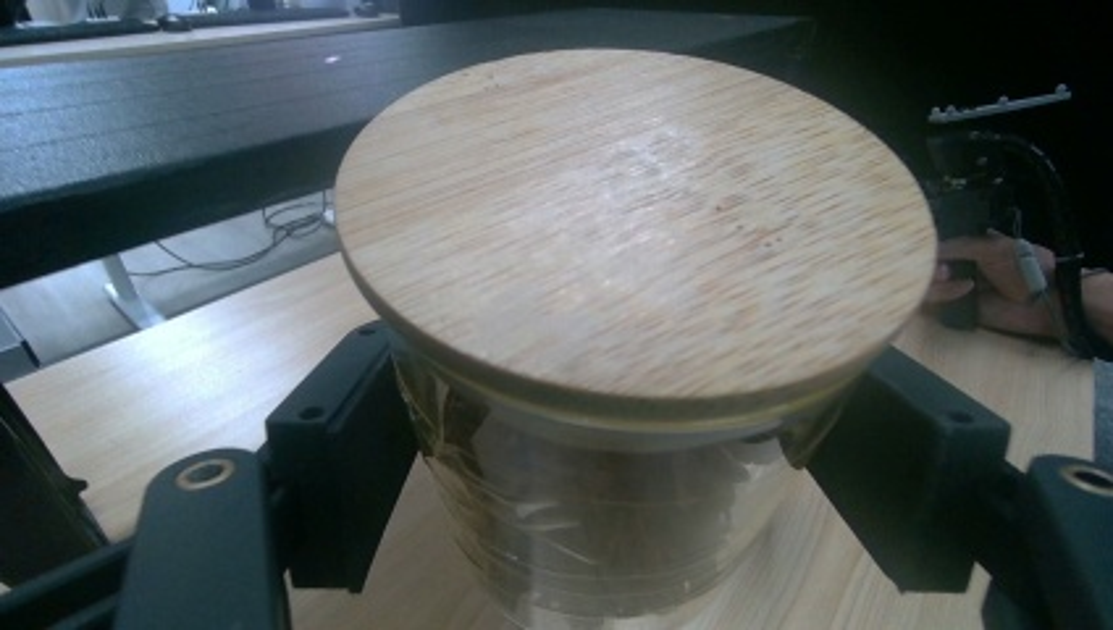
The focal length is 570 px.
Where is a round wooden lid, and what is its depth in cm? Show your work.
Location: (639, 232)
Edge pixels: (342, 234), (933, 234)
Size in pixels = 933 - 342 = 591 px
Physical size ≈ 6.5 cm
Distance from the camera = focal length * physical size / size in pixels = 570 * 6.5 / 591 = 6.3 cm
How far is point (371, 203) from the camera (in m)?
0.065
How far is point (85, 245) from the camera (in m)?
0.115
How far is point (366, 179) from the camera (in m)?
0.068
